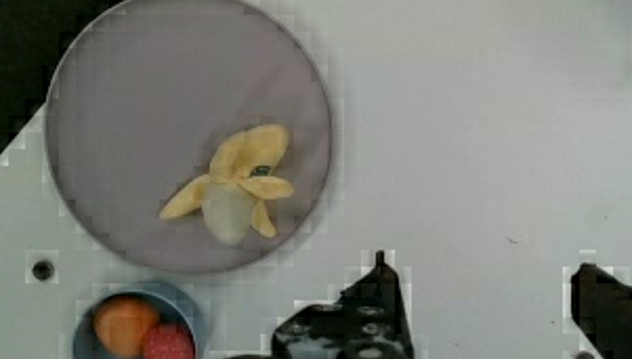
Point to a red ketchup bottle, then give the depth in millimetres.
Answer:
no red ketchup bottle in view
